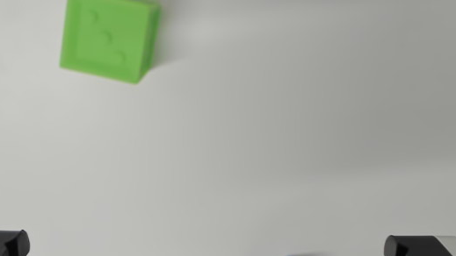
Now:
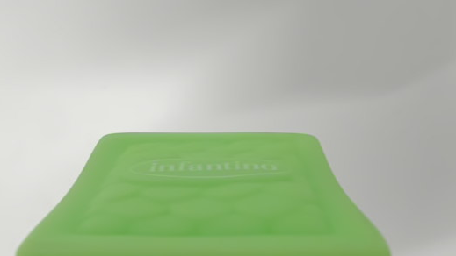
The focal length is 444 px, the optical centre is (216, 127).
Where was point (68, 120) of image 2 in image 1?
[26, 10]
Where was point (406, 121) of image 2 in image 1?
[239, 55]
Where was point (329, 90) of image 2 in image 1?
[195, 25]
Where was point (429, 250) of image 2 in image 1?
[244, 144]
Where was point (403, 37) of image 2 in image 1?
[242, 0]
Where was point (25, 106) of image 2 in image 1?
out of view
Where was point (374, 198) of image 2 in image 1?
[214, 102]
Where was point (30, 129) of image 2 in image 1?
[0, 11]
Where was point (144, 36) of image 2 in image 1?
out of view
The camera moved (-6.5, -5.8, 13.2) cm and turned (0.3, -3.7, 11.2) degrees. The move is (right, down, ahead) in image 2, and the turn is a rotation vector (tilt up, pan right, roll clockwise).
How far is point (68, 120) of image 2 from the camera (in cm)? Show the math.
Match in image 1: (26, 10)
Lens distortion: small
Without the rotation = (26, 10) rotated by (-0.3, 3.7, -11.2) degrees = (41, 51)
Parallax in y = 51 − 120 = -69 px
Pixels from centre = 51 − 127 = -76 px
Depth = (focal length × move down − pixels from centre × move ahead) / parallax = (444 × (-5.8) − (-76) × 13.2) / (-69) = (-2575.2 − (-1003.2)) / (-69) = -1572 / (-69) = 22.8 cm
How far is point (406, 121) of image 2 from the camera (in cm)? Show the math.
Match in image 1: (239, 55)
Lens distortion: small
Without the rotation = (239, 55) rotated by (-0.3, 3.7, -11.2) degrees = (253, 51)
Parallax in x = 253 − 406 = -153 px
Pixels from centre = 253 − 216 = 37 px
Depth = (focal length × move right − pixels from centre × move ahead) / parallax = (444 × (-6.5) − 37 × 13.2) / (-153) = (-2886 − 488.4) / (-153) = -3374.4 / (-153) = 22.1 cm
